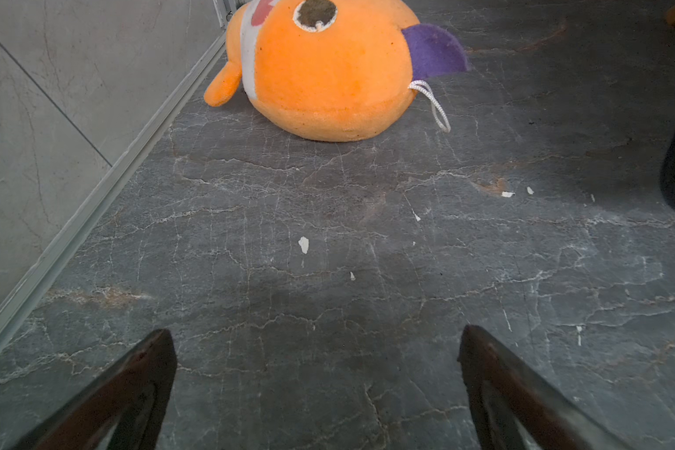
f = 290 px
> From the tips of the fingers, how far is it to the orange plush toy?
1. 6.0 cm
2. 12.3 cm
2
